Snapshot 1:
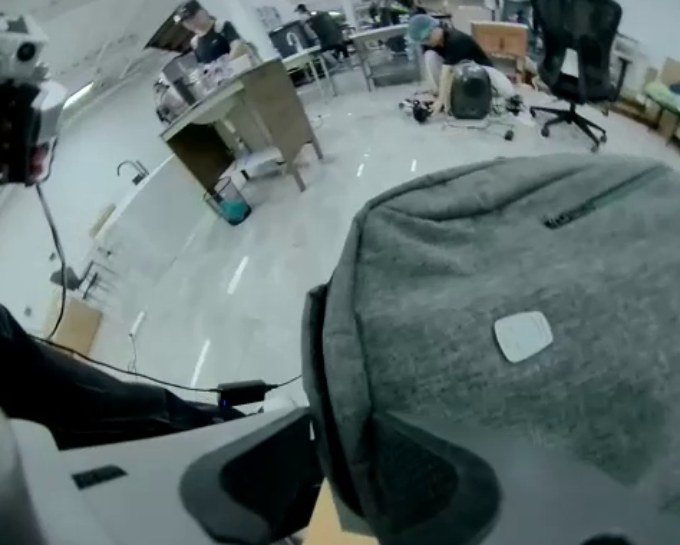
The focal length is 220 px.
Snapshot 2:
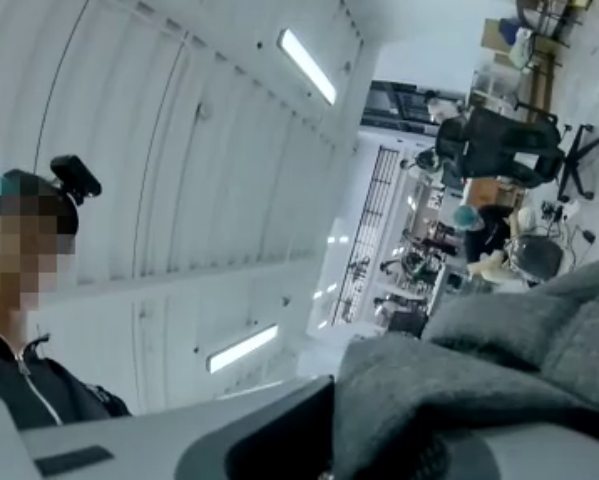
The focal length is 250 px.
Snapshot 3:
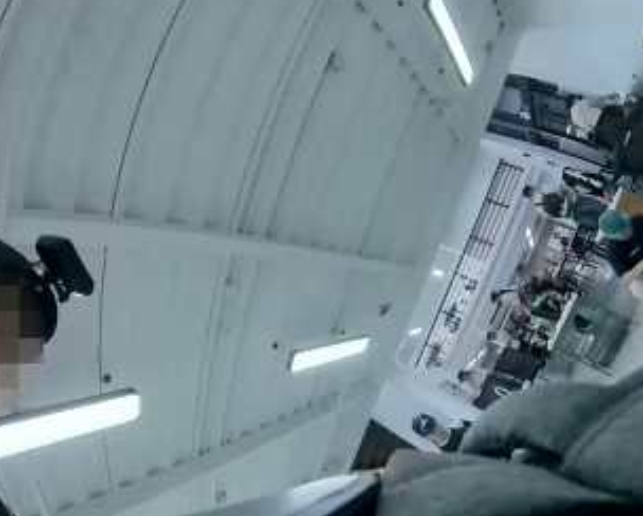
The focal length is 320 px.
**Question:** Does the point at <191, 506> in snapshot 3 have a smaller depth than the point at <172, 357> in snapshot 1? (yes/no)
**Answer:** No.

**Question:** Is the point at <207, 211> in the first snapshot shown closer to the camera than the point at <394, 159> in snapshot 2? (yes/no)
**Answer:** Yes.

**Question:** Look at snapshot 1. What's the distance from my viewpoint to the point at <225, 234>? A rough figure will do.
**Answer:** 1.5 m.

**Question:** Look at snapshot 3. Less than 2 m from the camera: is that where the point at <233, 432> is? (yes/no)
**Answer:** No.

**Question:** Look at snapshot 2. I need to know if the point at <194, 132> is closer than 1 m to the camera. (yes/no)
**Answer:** No.

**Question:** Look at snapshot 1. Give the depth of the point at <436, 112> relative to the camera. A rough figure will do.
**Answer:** 1.5 m.

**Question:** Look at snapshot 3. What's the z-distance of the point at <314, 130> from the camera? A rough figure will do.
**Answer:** 2.3 m.

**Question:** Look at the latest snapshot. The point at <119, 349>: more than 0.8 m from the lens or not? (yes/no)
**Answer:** Yes.

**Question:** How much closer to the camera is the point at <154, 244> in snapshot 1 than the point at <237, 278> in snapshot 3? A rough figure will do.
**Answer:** 0.7 m.

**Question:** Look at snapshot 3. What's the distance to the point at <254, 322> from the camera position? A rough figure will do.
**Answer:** 2.5 m.

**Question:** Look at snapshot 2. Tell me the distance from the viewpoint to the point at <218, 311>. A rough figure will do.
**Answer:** 2.6 m.

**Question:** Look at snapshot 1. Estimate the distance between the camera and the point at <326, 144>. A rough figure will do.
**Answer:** 1.7 m.

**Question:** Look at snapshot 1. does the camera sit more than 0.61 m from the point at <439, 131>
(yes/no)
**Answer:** Yes.

